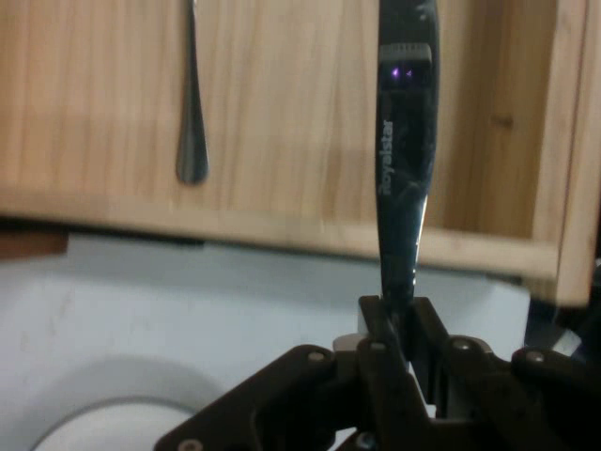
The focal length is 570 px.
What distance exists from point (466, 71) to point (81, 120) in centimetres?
25.7

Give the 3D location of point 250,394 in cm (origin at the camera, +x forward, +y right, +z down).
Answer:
(11.8, -1.1, 3.5)

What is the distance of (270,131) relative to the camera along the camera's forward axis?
381 mm

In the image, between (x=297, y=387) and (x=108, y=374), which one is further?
(x=108, y=374)

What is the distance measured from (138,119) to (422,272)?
0.219 meters

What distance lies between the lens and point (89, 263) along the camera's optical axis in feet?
1.312

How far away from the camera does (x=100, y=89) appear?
373 millimetres

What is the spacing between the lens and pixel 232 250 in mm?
403

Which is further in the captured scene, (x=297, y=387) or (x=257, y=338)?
(x=257, y=338)

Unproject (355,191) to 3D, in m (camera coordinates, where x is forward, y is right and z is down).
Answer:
(0.385, 0.037, -0.023)

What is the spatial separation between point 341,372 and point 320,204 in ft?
0.832

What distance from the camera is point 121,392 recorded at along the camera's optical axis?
396 millimetres

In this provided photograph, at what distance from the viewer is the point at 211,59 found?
36.9 cm

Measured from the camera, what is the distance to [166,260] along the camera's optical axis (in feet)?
1.318

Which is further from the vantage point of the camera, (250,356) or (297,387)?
(250,356)

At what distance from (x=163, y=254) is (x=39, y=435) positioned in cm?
15.2

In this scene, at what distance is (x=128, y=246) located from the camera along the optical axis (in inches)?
15.80

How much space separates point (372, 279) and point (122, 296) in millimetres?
176

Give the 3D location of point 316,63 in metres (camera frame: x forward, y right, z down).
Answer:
(0.381, 0.011, -0.108)

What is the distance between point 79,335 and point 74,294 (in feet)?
0.095

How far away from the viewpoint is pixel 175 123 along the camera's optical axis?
37.6cm
